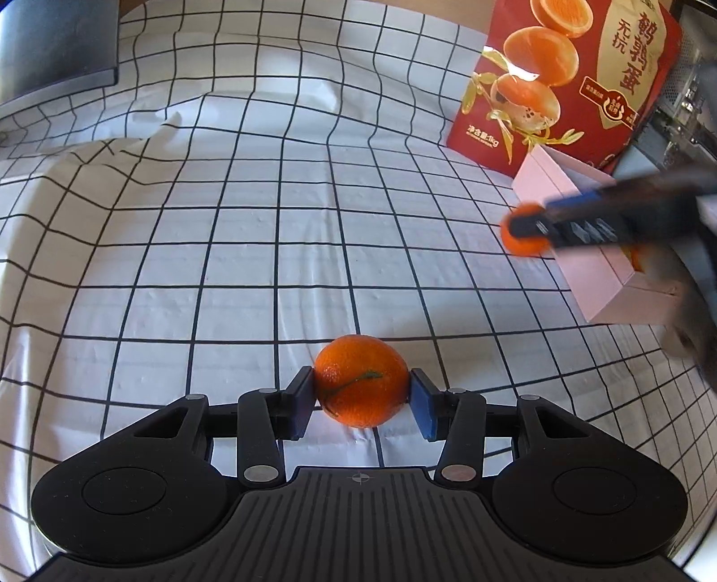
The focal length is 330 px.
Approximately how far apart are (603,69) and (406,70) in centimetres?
25.0

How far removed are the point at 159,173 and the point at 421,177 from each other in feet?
0.834

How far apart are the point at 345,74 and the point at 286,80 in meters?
0.064

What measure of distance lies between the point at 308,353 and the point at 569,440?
140mm

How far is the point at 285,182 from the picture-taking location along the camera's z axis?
10.71 inches

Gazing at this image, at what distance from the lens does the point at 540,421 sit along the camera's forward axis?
8.2 cm

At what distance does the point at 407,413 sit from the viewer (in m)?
0.170

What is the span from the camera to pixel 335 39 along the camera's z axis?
309mm

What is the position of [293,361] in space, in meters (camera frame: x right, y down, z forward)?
(-0.035, 0.035, 0.176)

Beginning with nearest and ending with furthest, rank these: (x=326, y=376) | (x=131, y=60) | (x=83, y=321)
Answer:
(x=326, y=376), (x=83, y=321), (x=131, y=60)

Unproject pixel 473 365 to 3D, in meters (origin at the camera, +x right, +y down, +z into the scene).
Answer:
(0.071, 0.043, 0.197)

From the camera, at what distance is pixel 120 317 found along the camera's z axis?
0.165 meters

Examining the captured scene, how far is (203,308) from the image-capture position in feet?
0.601

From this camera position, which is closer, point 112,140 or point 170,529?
point 170,529

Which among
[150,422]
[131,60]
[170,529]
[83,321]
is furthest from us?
[131,60]

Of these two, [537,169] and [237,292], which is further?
[537,169]

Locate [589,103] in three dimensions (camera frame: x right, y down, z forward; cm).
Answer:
(27.3, -22.8, 27.8)

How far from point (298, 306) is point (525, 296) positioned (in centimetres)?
17.6

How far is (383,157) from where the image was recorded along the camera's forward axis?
1.094 ft

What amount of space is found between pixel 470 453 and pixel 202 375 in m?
0.141

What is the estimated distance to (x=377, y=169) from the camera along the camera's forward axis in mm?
314

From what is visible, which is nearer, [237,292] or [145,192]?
[237,292]

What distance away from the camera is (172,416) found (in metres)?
0.079
